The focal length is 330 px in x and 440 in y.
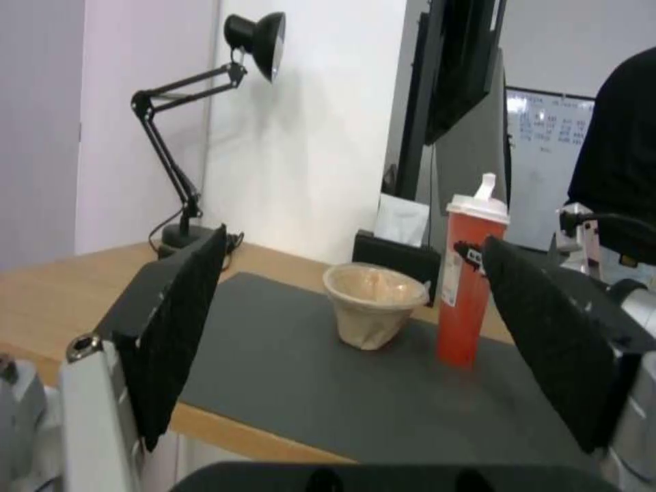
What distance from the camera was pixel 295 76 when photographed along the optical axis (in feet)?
3.08

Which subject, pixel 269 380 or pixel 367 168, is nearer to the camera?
pixel 269 380

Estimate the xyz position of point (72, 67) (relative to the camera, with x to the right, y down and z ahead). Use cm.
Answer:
(-74.5, -39.3, 96.4)

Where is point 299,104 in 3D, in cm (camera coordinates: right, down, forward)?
(-7.6, -30.1, 94.1)

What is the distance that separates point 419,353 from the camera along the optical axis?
50.1cm

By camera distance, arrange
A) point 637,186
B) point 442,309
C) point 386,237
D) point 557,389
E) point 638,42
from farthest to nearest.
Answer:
point 638,42 > point 637,186 > point 386,237 > point 442,309 > point 557,389

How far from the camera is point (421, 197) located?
2.70 m

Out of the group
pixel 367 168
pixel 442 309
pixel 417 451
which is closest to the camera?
pixel 417 451

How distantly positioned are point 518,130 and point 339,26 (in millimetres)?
2222

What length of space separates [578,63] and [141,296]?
129.58 inches

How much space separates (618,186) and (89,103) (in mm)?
1708

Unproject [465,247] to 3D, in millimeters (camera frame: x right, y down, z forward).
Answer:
(188, 2, 447)

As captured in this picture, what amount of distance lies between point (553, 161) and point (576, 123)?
255 millimetres

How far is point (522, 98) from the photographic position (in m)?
2.54

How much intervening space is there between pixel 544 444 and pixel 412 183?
752mm

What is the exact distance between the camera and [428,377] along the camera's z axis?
0.44 meters

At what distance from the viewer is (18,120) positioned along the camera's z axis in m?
0.84

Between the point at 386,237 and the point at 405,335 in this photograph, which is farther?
the point at 386,237

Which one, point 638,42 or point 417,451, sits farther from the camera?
point 638,42

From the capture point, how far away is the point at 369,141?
91.5cm

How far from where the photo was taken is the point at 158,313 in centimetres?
8.2

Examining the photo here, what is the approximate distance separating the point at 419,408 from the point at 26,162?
3.519 ft

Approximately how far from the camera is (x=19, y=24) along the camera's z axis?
0.81 meters
